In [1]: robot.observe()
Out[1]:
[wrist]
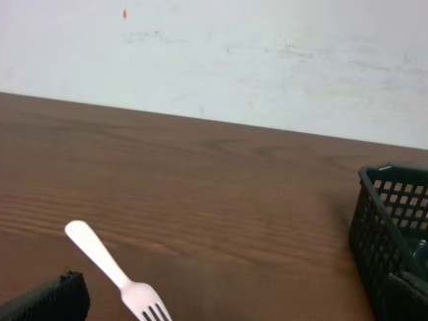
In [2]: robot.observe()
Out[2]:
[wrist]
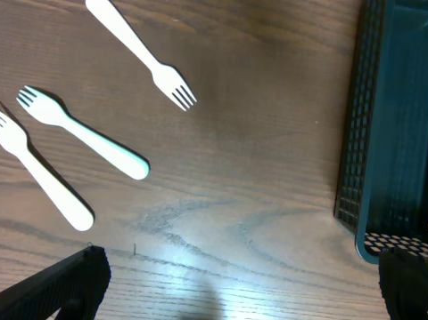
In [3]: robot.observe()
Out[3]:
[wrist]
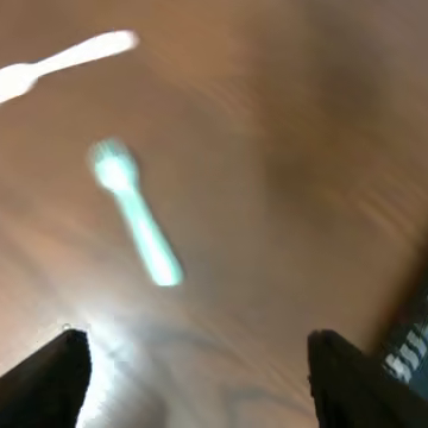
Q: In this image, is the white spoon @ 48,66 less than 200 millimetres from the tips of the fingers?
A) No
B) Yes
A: A
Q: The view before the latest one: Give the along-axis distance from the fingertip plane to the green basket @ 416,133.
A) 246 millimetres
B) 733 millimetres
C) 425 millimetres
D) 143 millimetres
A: A
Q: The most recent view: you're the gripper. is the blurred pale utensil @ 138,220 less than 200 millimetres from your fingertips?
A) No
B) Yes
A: A
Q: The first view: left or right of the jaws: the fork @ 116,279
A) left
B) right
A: A
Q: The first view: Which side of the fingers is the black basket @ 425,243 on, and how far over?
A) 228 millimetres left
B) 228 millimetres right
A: B
